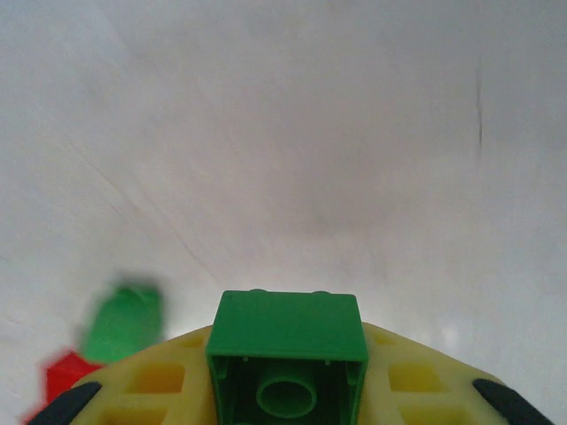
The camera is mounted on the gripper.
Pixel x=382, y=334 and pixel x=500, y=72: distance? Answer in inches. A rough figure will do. 6 inches
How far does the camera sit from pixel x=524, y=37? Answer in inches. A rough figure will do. 6 inches
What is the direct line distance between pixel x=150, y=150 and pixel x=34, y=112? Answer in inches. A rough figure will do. 3 inches
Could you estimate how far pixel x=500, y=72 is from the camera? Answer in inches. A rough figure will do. 6 inches
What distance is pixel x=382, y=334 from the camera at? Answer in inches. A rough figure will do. 3 inches
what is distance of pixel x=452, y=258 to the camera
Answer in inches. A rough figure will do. 7 inches
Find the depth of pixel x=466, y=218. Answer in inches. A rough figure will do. 7 inches
